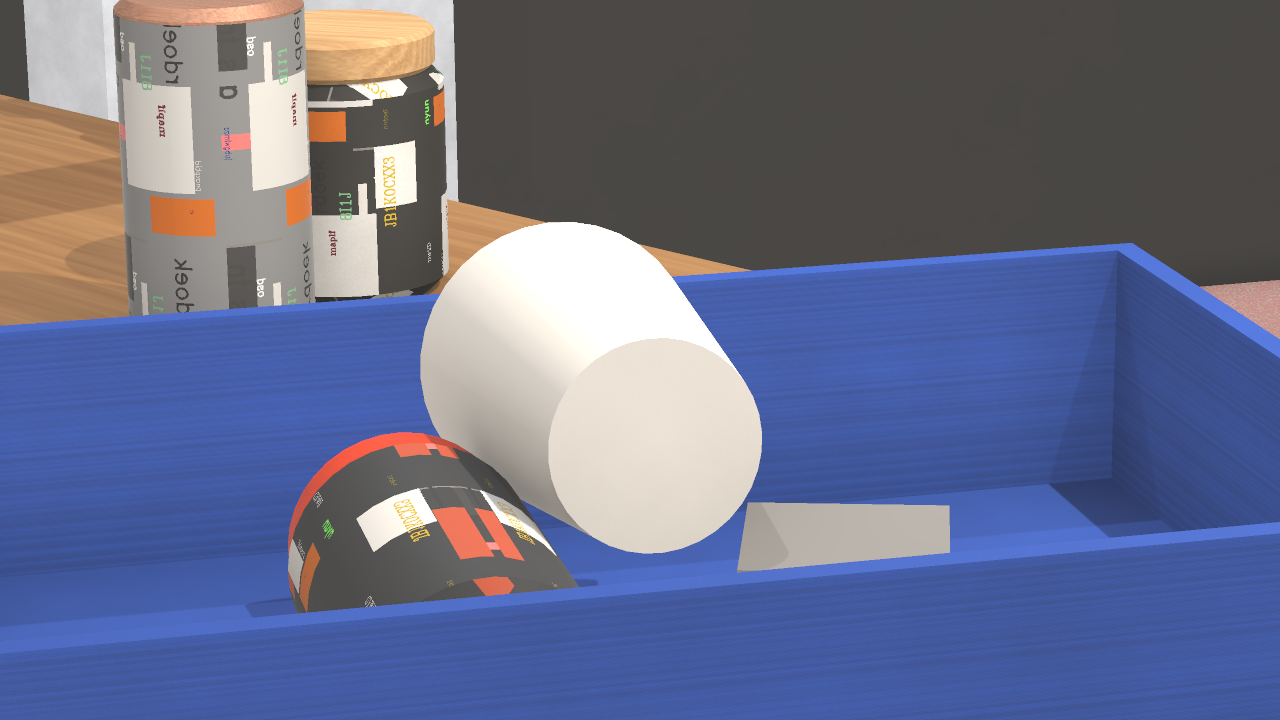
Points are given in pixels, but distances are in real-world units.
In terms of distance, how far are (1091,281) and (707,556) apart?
14.8cm

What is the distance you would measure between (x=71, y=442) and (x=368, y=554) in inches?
7.09

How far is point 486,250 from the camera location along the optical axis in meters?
0.959

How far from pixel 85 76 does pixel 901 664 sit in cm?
177.8

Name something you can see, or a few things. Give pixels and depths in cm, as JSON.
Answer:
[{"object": "cup", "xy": [591, 387], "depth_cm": 86.4}]

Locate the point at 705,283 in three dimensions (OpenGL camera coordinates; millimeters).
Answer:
(19, 22, -1031)

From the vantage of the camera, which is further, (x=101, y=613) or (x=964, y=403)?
(x=964, y=403)

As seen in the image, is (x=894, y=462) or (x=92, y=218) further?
(x=92, y=218)

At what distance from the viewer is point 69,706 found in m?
0.753

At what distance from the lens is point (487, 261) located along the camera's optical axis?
0.952 metres

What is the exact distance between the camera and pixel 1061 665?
807mm

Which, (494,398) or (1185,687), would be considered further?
(494,398)

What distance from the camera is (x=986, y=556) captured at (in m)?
0.798

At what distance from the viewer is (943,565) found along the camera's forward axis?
2.602 feet

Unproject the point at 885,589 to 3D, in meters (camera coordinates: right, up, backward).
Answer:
(0.055, -0.051, -0.791)

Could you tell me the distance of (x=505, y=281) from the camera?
934mm

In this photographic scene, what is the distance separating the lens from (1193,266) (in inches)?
153.50

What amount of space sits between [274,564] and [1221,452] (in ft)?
0.890
